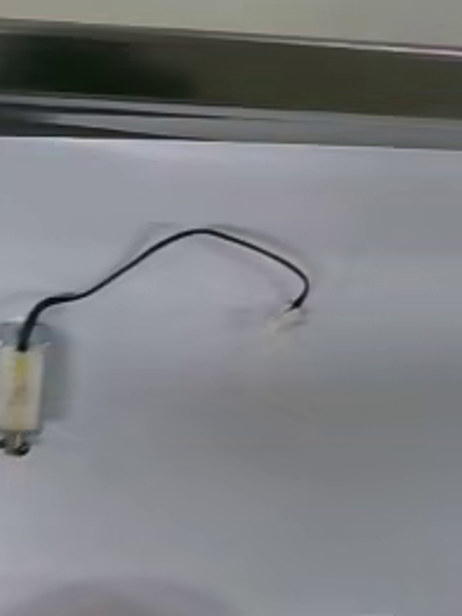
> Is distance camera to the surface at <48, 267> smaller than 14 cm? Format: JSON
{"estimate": false}
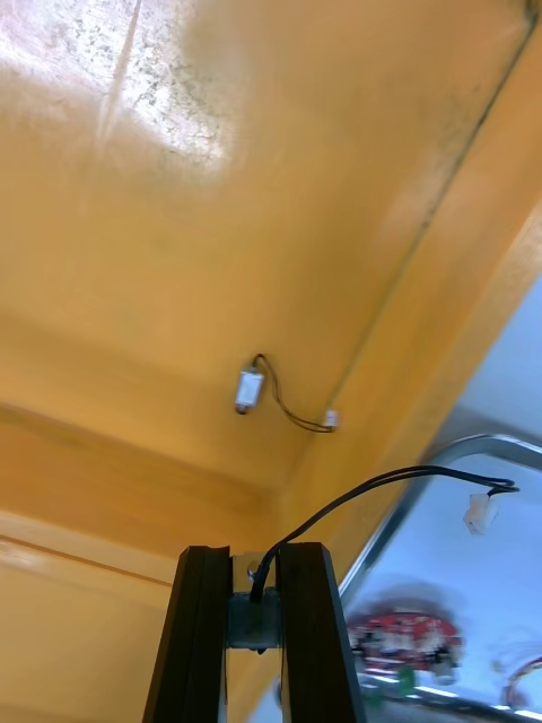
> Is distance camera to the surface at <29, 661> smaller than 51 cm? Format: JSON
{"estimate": true}
